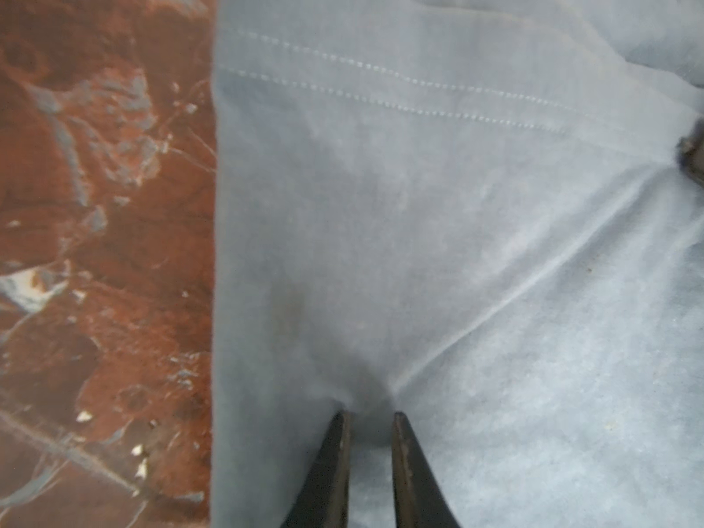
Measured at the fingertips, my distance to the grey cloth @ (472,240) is 66 millimetres.
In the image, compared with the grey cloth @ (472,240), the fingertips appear lower.
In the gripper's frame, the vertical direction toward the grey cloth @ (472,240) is up.
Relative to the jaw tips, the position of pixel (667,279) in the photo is higher.
